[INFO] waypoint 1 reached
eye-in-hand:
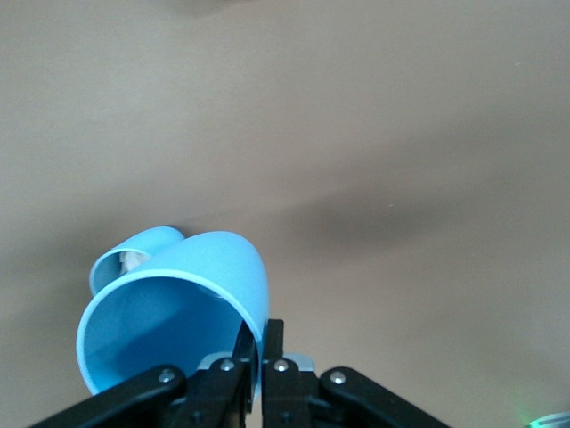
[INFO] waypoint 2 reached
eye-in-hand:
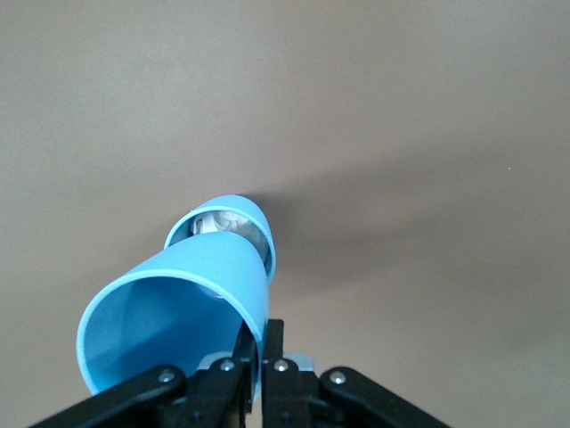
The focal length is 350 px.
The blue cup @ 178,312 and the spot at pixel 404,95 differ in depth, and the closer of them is the blue cup @ 178,312.
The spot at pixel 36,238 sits 343 mm from the camera.
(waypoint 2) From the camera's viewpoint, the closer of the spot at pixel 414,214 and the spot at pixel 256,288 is the spot at pixel 256,288.
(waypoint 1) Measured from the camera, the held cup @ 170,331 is 201 mm away.
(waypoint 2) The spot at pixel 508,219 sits 354 mm from the camera.
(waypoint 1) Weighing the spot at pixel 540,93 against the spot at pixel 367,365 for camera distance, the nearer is the spot at pixel 540,93.
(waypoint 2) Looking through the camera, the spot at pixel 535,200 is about 350 mm away.
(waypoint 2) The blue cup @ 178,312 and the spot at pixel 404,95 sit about 270 mm from each other.
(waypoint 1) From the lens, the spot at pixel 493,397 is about 499 mm away.
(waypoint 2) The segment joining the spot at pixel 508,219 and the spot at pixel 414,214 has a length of 100 mm.
